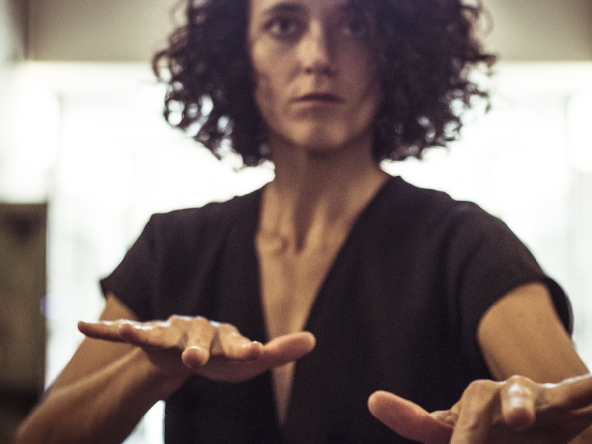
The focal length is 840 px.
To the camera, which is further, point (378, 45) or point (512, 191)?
point (512, 191)

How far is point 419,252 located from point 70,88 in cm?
628

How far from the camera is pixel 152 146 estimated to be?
842cm

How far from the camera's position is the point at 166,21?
21.6 ft

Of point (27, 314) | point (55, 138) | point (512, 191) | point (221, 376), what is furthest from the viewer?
point (512, 191)

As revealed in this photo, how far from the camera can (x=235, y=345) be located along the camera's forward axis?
0.86 m

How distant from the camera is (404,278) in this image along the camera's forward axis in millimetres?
1075

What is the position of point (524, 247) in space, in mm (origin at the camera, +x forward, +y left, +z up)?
(1004, -276, -31)

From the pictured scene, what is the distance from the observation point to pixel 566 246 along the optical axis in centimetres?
786

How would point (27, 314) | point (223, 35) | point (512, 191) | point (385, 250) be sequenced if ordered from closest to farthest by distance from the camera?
1. point (385, 250)
2. point (223, 35)
3. point (27, 314)
4. point (512, 191)

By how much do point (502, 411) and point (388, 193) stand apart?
459 mm

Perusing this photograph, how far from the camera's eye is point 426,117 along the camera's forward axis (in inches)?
49.2

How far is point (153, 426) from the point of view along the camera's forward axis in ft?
28.4

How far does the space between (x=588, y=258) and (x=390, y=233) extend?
21.6ft

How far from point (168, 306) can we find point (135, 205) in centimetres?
734

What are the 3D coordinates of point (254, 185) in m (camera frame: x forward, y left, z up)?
(9.01, 0.44, 0.39)

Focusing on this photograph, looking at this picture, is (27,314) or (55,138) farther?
(55,138)

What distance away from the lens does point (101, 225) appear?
860 centimetres

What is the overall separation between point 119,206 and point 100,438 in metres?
7.66

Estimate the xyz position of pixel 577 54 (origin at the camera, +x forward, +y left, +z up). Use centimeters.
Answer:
(635, -217, 129)

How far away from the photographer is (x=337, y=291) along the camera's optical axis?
1092 mm

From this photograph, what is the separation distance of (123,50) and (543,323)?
589 centimetres

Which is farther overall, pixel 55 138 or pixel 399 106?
pixel 55 138
